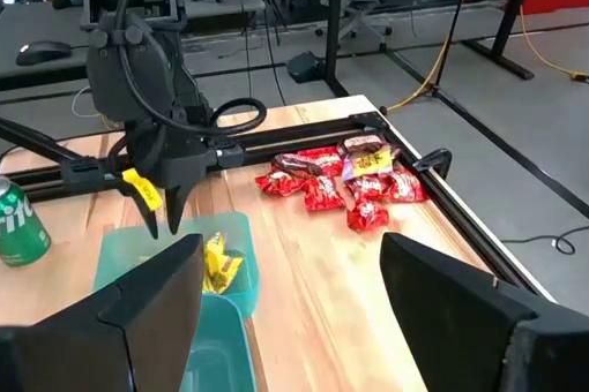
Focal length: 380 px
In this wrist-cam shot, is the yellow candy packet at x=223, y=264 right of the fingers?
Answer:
No.
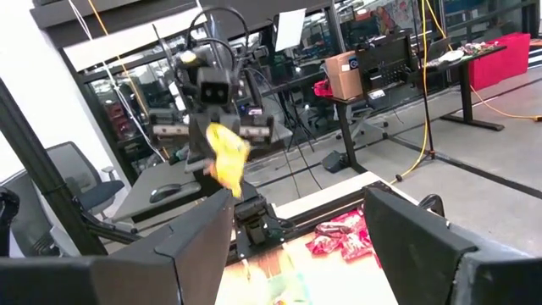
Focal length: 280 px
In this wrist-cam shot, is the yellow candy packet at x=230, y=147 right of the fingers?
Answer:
No.
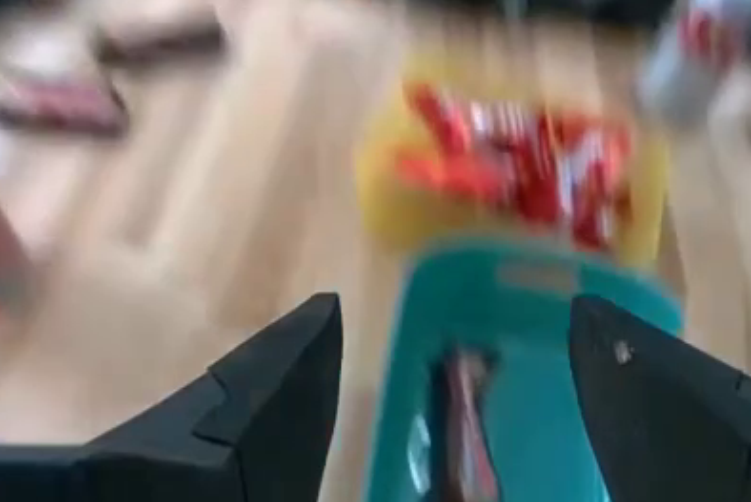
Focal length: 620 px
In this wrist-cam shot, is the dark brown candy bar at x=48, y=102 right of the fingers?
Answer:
No.
